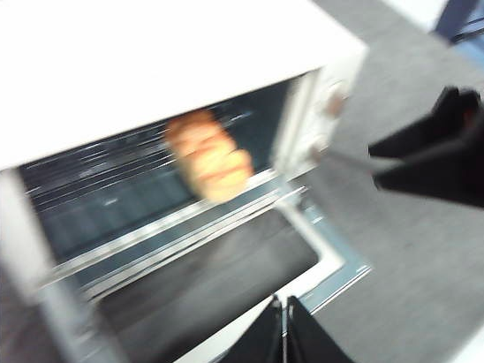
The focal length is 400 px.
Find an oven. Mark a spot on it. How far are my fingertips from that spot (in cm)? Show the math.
Where the fingertips would meet: at (287, 308), depth ~ 12.3 cm
Oven: at (147, 276), depth ~ 43.3 cm
Forward = object depth - fingertip depth = 43.3 - 12.3 = 31.0 cm
Right of the fingertips ~ -14.8 cm
Down from the fingertips ~ 3.9 cm
Total distance = sqrt(forward**2 + right**2 + down**2) = sqrt(31.0**2 + (-14.8)**2 + 3.9**2) = 34.6 cm
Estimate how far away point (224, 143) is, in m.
0.409
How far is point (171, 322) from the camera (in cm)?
40.7
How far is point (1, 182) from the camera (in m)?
0.250
